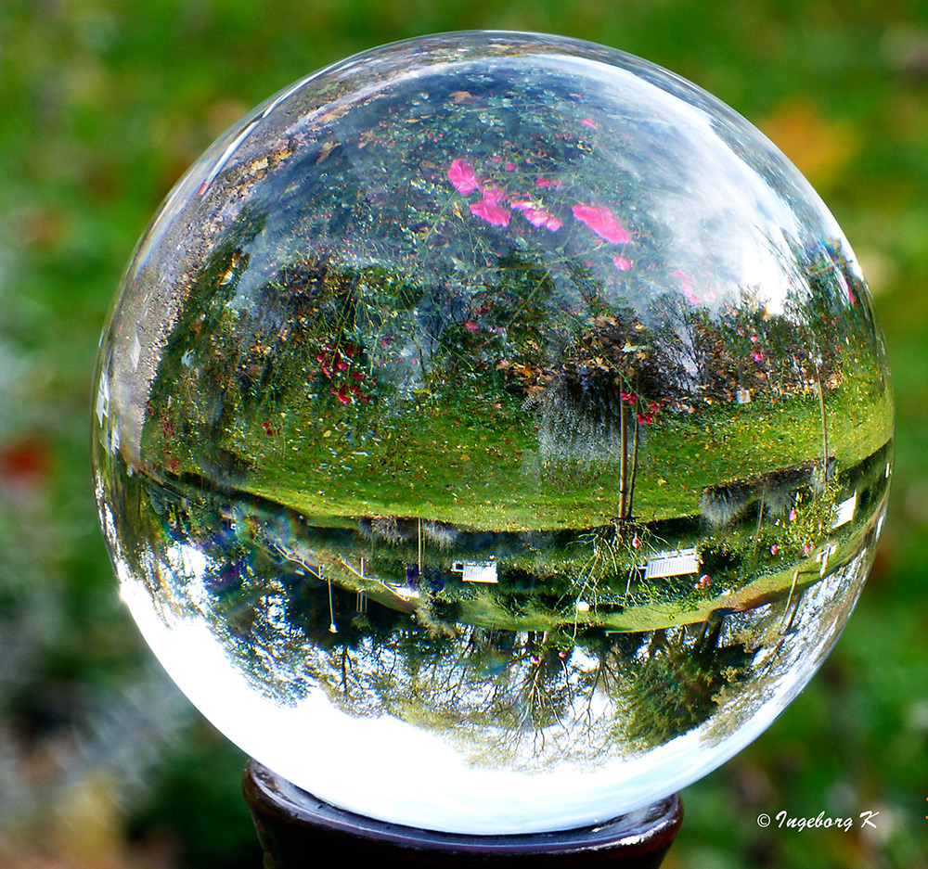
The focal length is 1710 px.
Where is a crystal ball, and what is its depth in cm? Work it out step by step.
Pixel: (494, 433)
Edges: (371, 811), (611, 49)
Apparent size = sqrt((611 - 371)**2 + (811 - 49)**2) = 799 px
Real size ~ 10.0 cm
Distance = focal length * real size / apparent size = 1710 * 10.0 / 799 = 21.4 cm
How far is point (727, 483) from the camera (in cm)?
21.0
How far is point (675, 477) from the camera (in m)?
0.207
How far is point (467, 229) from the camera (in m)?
0.209
